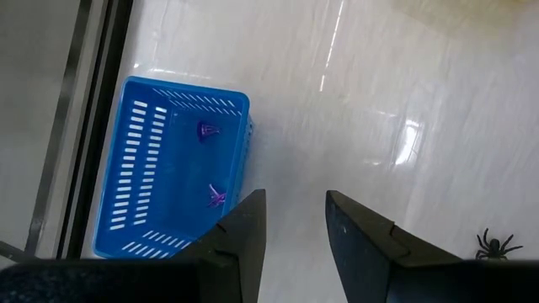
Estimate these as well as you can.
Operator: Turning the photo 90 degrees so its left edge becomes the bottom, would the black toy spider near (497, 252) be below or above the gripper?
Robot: Above
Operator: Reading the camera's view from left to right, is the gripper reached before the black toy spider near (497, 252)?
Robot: Yes
